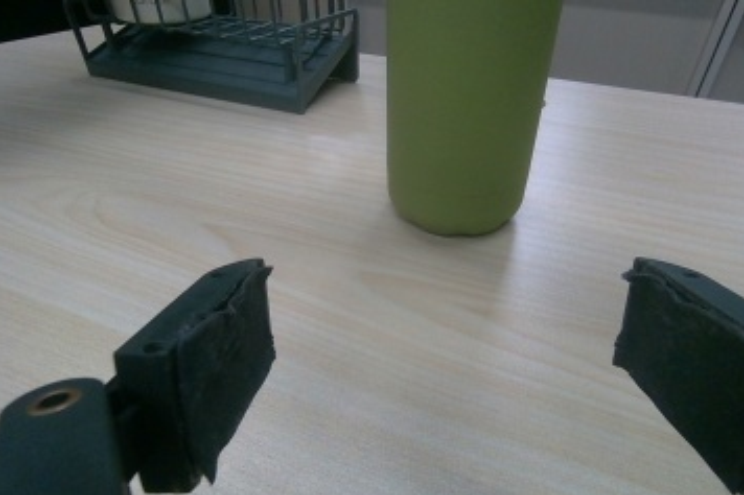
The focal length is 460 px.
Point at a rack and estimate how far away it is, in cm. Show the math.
Location: (245, 51)
Edges: (84, 56), (356, 56)
Span in pixels = 356 - 84 = 272 px
True span ≈ 24.6 cm
Depth = focal length × true span / span in pixels = 460 × 24.6 / 272 = 41.6 cm
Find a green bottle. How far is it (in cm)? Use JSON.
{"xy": [469, 46], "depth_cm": 16.8}
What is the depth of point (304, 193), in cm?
25.5
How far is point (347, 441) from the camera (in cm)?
13.7
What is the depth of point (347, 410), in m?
0.146
